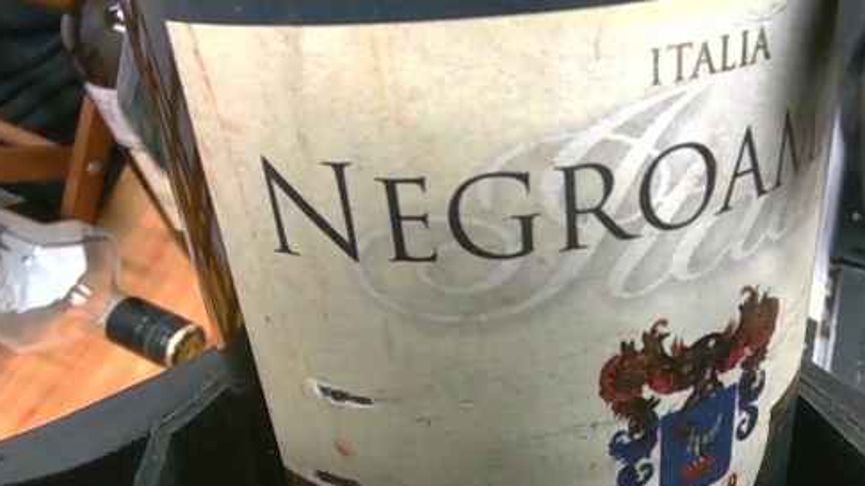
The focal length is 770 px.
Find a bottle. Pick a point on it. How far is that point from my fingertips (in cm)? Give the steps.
Where the fingertips would meet: at (526, 332), depth ≈ 14.9 cm
Bottle: at (481, 6), depth ≈ 5.4 cm
Ahead = object depth - fingertip depth = 5.4 - 14.9 = -9.5 cm
Right of the fingertips ≈ -0.3 cm
Down from the fingertips ≈ -3.5 cm
Distance = √(ahead² + right² + down²) = √((-9.5)² + (-0.3)² + (-3.5)²) = 10.1 cm
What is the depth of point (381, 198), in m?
0.061
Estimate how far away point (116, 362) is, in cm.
50.0
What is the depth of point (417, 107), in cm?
5.7
